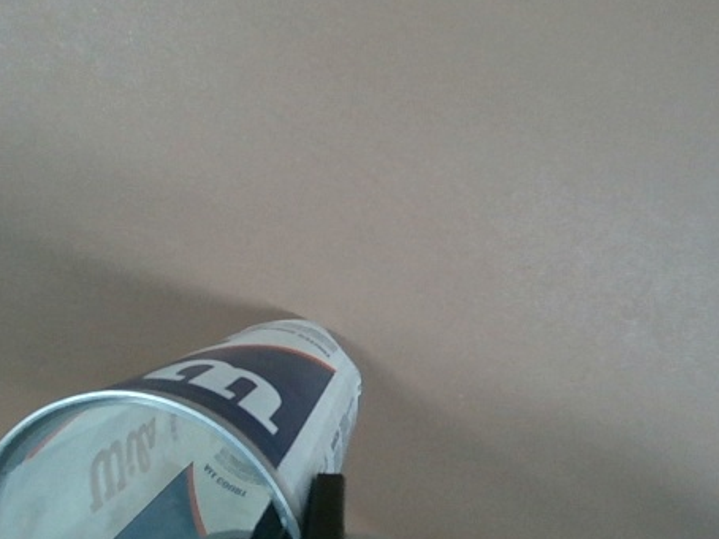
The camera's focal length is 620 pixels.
As the crow flies, pixel (615, 466) to the rim wall at (295, 527) is 27.3 cm.
From the lens, the can at (239, 390) is about 15.1 cm away.
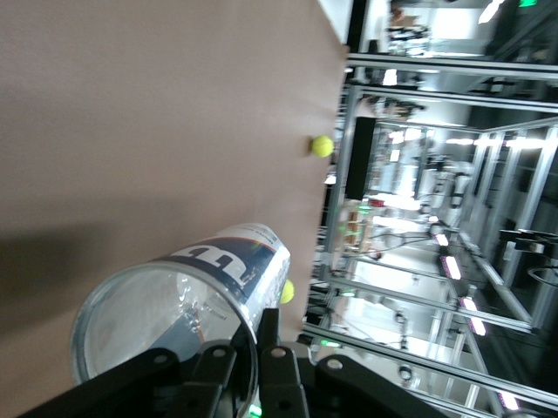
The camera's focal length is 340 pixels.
As the crow flies, pixel (24, 306) to the can at (187, 295) is 15.1 cm.
From the lens, the can at (187, 295) is about 21.3 cm away.
